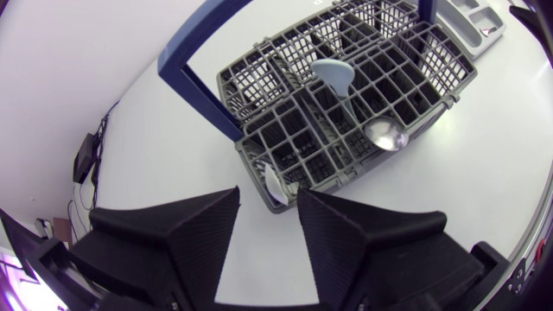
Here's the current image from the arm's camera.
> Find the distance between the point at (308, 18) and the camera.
Depth: 168 mm.
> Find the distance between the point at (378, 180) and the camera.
Depth: 206 mm.
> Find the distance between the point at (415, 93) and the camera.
Depth: 111 mm.
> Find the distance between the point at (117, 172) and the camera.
Depth: 437 mm.
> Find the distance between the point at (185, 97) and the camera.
Depth: 96 mm.
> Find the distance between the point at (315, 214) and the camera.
Depth: 80 mm.
